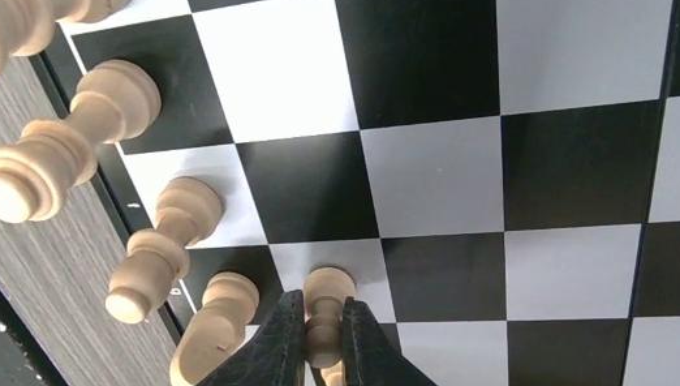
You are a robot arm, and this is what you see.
Which is the more faraway one, the pale pawn near (327, 287) or the spot at (622, 202)?
=> the pale pawn near (327, 287)
I'd like the distance from the camera to the spot at (371, 279). I need it in mm.
=> ~158 mm
Pick the nearer of the spot at (493, 381) and the spot at (450, 115).
=> the spot at (450, 115)
I want to know how far the spot at (222, 210) is from the camera. I need it in mm.
=> ~153 mm
I need the actual distance from the spot at (371, 279) to the pale pawn near (327, 287), not the on-screen one. I need it in mm.
=> ~14 mm
Guess how far the spot at (536, 297) is from the lens. I need it in mm.
=> ~151 mm
Tell me the distance from the viewpoint to the spot at (400, 325). I need it in mm.
=> ~166 mm
